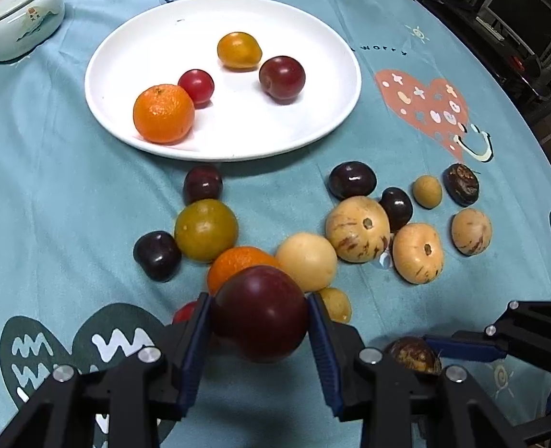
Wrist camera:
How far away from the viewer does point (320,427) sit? approx. 15.4 cm
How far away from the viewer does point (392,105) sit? approx. 28.1 cm
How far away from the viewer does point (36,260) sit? approx. 15.9 cm
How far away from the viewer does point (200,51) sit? approx. 26.3 cm
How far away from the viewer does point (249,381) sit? approx. 16.0 cm
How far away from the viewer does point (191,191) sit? approx. 18.6 cm
